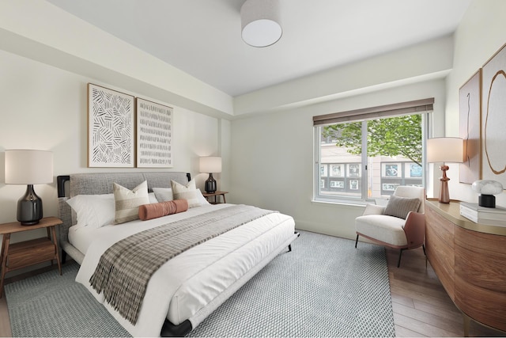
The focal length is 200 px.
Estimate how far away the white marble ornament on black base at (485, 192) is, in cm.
137.7
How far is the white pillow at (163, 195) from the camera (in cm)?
299.0
